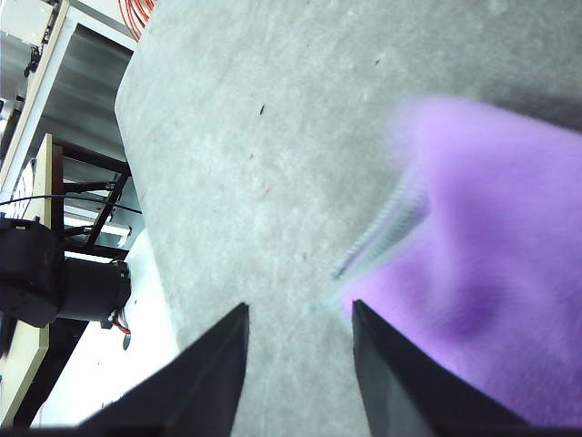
Taking depth into account, what's the distance between the cloth at (491, 274) and the surface at (216, 347)? A rough figure will do.
104 mm
Compare the depth of the surface at (446, 44) and the cloth at (491, 274). Which is farther?
the surface at (446, 44)
Measure the surface at (373, 188) to the surface at (390, 226), straight line. A rough figure will do.
27 mm
Estimate depth: the surface at (327, 196). A rough figure will do.
238 mm
What depth does the camera see the surface at (390, 226) at? A rough figure will do.
195 mm
